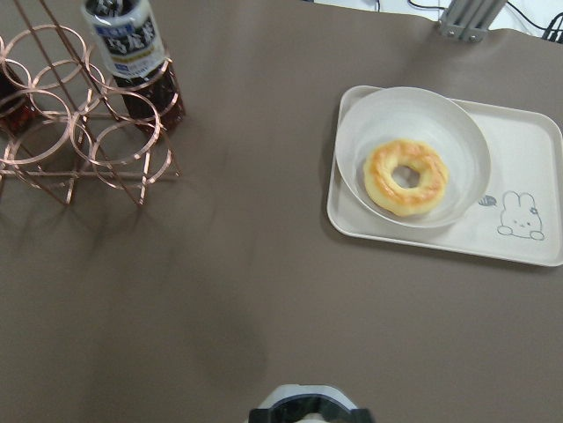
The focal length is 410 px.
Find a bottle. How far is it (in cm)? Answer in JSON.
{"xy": [124, 24], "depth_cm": 37.6}
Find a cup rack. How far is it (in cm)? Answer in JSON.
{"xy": [81, 132], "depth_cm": 52.7}
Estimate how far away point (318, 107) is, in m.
0.56
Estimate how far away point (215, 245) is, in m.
0.49
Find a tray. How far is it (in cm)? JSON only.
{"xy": [515, 224], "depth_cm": 51.7}
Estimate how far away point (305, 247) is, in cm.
49.3
